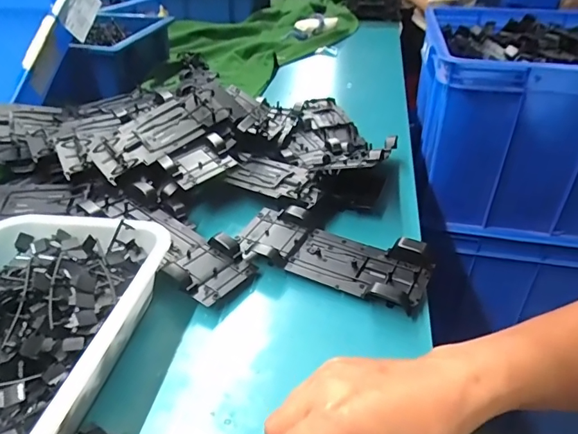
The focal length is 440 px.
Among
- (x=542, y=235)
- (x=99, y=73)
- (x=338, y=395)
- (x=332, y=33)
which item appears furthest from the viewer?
(x=332, y=33)

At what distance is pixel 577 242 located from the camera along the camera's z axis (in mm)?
711

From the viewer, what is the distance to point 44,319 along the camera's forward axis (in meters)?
0.33

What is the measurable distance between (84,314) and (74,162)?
25.4cm

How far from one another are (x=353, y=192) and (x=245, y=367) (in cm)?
23.0

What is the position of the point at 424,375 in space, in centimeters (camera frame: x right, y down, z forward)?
(7.8, 9.2, 25.8)

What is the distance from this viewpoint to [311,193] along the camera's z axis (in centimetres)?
50.5

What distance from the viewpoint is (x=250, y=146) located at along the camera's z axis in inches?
22.84

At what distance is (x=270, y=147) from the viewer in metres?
0.59

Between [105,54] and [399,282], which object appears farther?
[105,54]

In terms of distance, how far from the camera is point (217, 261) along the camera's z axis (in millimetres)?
436

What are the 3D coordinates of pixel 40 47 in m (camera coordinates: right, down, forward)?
(-0.380, -0.260, 0.682)

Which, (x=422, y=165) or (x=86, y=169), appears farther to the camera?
(x=422, y=165)

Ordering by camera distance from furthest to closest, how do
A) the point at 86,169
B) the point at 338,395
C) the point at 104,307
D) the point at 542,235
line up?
the point at 542,235 > the point at 86,169 > the point at 104,307 > the point at 338,395

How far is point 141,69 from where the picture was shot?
0.91 meters

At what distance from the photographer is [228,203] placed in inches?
21.13

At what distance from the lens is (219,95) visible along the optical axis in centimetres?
58.0

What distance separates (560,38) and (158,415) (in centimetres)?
85.9

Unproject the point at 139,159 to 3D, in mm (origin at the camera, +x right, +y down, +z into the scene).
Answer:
(-173, -67, 515)

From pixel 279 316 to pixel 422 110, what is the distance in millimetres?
677

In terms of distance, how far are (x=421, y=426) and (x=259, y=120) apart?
444 mm

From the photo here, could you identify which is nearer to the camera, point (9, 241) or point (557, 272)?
point (9, 241)

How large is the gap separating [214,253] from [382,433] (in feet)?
0.85
